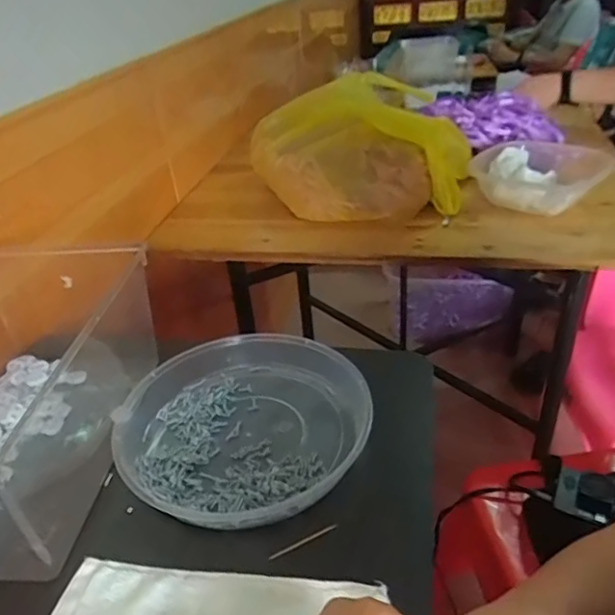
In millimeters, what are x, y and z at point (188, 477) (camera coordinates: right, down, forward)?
(-107, 153, 493)

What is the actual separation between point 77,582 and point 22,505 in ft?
0.314

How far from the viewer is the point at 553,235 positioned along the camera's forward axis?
0.877 m

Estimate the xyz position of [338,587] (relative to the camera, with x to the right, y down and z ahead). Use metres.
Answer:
(0.022, 0.198, 0.389)

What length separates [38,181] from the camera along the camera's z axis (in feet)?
4.471

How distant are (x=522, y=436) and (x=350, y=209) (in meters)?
0.989

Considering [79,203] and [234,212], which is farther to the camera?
[79,203]

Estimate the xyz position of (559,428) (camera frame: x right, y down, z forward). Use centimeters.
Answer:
(55.5, 26.6, 120.9)

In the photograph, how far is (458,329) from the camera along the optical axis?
74.04 inches

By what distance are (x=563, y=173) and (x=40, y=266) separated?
89.5cm

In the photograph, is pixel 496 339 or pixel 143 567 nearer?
pixel 143 567

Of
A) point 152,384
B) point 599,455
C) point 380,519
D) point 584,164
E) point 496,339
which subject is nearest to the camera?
point 380,519

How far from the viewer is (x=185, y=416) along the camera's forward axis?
0.557m

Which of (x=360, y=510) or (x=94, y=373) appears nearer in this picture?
(x=360, y=510)

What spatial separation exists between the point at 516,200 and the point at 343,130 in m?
0.324

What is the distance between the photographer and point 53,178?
135.3cm

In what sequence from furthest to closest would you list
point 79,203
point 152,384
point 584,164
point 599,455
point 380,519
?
point 79,203 > point 584,164 > point 599,455 > point 152,384 > point 380,519

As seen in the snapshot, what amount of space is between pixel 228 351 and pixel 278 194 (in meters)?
0.515

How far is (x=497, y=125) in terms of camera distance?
3.750ft

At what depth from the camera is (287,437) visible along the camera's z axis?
1.734 ft

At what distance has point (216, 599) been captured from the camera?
0.396 metres

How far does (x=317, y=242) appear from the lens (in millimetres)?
913

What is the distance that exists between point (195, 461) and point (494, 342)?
141.4 cm
